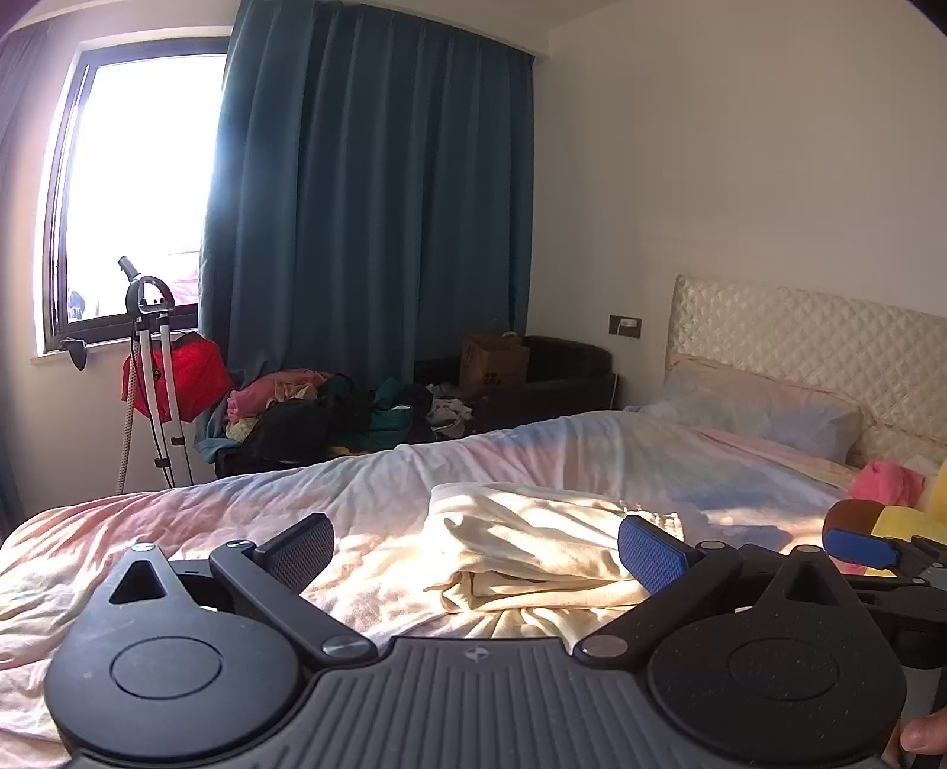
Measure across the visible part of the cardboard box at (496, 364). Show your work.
Real size ≈ 30.0 cm
Edges: (461, 366), (527, 364)
Apparent size = √((527 - 461)² + (366 - 364)²) = 66 px
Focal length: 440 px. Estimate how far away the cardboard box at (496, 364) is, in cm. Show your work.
Depth = focal length · real size / apparent size = 440 · 30.0 / 66 = 200.0 cm
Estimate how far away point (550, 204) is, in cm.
200.1
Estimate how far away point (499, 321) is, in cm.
223.5
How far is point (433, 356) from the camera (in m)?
2.063
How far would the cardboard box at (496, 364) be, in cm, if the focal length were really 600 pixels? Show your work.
Depth = focal length · real size / apparent size = 600 · 30.0 / 66 = 272.7 cm
